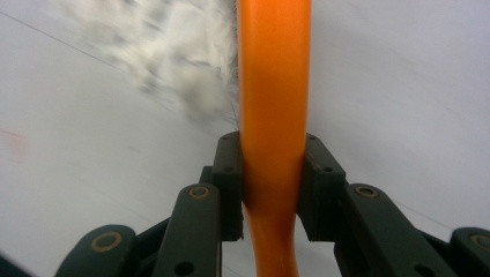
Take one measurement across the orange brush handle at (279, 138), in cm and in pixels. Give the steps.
Real size ≈ 2.2 cm
Edge pixels: (240, 138), (304, 138)
Size in pixels = 304 - 240 = 64 px
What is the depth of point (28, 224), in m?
0.215
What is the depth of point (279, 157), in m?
0.084
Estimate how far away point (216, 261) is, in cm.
4.9
